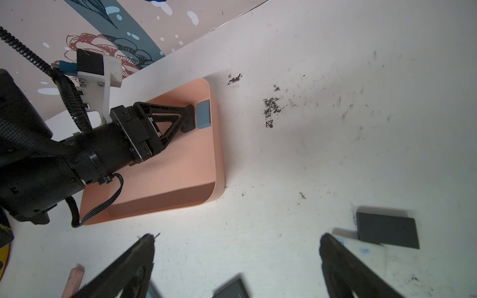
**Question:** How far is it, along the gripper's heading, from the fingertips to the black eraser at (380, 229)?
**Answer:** 2 inches

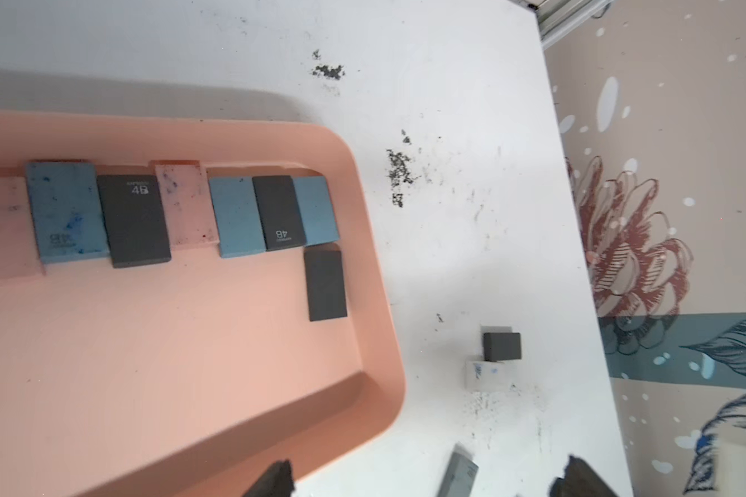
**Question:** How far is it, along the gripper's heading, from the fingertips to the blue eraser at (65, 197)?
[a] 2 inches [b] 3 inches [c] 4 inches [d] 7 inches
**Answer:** c

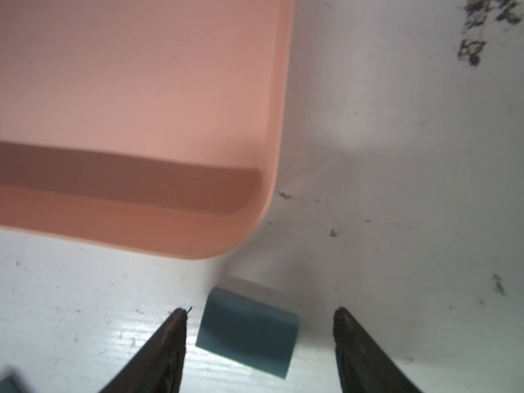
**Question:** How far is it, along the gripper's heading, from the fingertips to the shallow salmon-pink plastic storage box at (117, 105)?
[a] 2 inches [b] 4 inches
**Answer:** a

